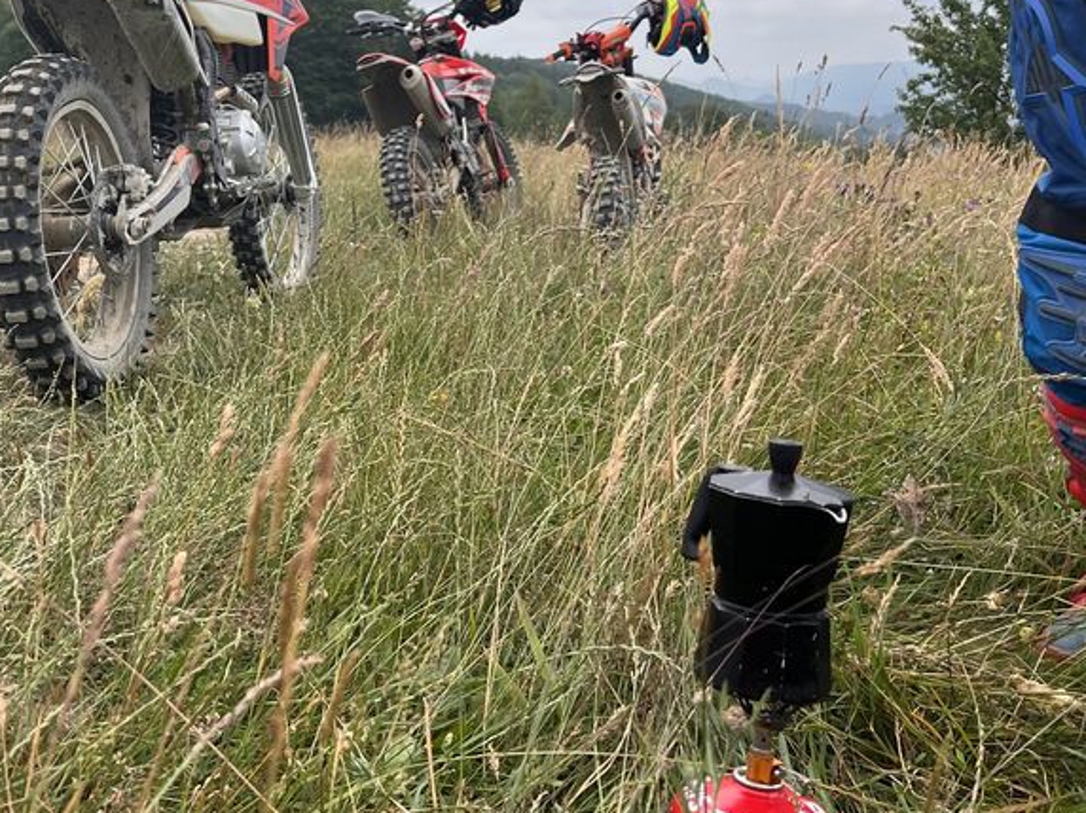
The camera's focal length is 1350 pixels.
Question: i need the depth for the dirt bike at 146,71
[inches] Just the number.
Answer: 111.6

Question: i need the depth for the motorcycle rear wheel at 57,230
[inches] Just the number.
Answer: 100.2

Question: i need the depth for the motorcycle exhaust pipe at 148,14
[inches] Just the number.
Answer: 106.1

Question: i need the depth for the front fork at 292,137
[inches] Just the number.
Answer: 154.1

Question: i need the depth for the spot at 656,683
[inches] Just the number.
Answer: 59.9

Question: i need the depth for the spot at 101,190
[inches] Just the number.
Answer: 101.5

